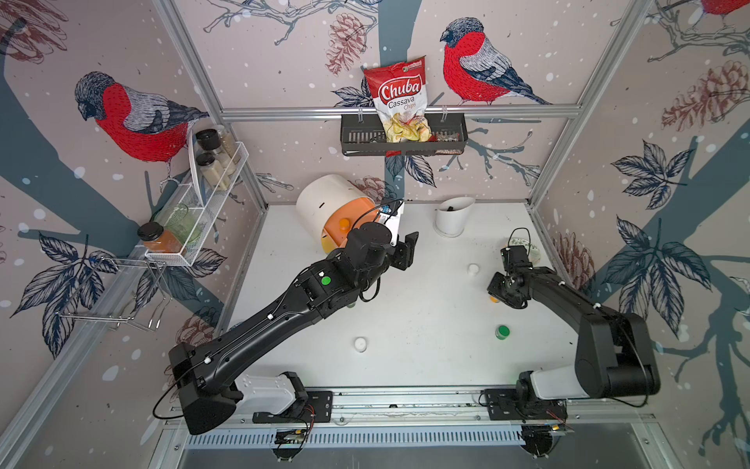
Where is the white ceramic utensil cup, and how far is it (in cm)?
(450, 215), 105.4 cm
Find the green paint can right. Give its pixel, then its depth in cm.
(502, 332), 84.2 cm
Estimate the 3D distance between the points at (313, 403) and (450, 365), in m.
0.391
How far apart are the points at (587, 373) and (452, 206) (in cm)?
72.3
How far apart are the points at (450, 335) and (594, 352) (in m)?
0.471
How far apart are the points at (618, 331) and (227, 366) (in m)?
0.617
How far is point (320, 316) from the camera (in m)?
0.449
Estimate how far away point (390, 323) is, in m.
0.883
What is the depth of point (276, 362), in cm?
81.2
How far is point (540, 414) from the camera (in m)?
0.693
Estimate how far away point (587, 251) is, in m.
0.952
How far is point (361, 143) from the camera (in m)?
0.937
